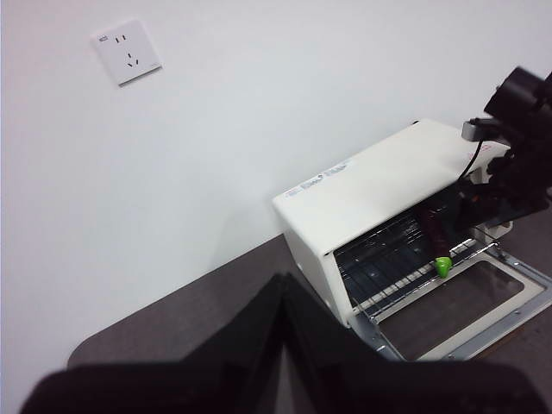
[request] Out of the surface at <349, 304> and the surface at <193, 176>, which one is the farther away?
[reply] the surface at <193, 176>
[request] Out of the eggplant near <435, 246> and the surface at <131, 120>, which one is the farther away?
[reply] the surface at <131, 120>
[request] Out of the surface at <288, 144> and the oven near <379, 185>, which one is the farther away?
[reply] the surface at <288, 144>
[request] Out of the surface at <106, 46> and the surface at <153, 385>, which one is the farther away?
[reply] the surface at <106, 46>
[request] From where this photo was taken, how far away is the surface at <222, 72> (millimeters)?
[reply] approximately 770mm
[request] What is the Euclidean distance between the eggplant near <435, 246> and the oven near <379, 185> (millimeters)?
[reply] approximately 134mm
